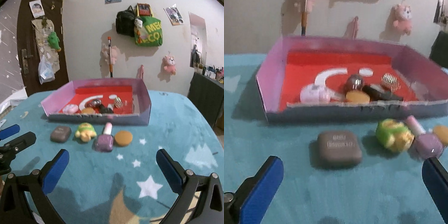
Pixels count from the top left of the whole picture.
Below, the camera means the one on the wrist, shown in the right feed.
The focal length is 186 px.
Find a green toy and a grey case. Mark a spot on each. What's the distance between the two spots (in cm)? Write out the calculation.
Green toy: at (394, 135), depth ≈ 21.3 cm
Grey case: at (340, 149), depth ≈ 19.7 cm
Offset in the image plane ≈ 6.4 cm
Depth offset = 21.3 - 19.7 = 1.6 cm
Distance = √(offset in the image plane² + depth offset²) = √(6.4² + 1.6²) = 6.6 cm
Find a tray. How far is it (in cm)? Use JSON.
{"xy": [353, 112], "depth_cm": 24.9}
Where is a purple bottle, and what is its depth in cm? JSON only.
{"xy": [427, 145], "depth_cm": 22.1}
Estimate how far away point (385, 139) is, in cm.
21.4
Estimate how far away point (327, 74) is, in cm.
38.5
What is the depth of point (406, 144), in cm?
20.9
